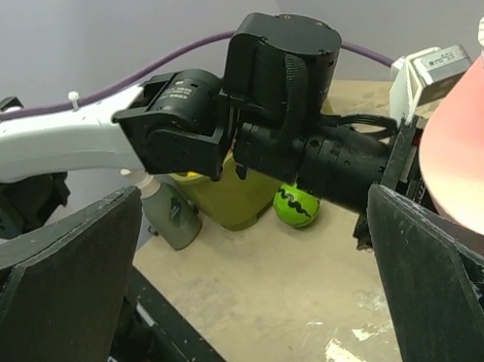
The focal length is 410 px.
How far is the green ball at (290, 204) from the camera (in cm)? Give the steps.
True size ≈ 7.8 cm
Endpoints: (274, 196), (314, 217)
Size in pixels = √((314 − 274)² + (217 − 196)²) = 45 px
Depth = focal length × true size / size in pixels = 410 × 7.8 / 45 = 71.1 cm
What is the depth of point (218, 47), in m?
1.006
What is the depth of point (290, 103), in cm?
25.9
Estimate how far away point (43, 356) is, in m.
0.082
